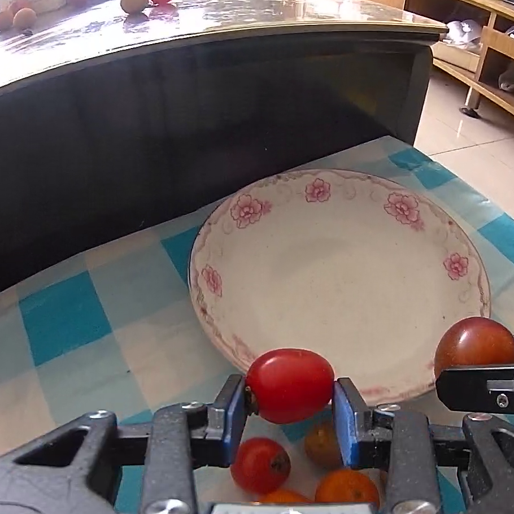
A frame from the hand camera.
If you faced the camera, which of your ears, right or left, would be nearer to the white plate at [343, 286]?
1) left 2) right
Answer: 1
Where, right or left, would the white plate at [343, 286] be in a left-right mirrored copy of the picture?
1) right 2) left
Answer: 2
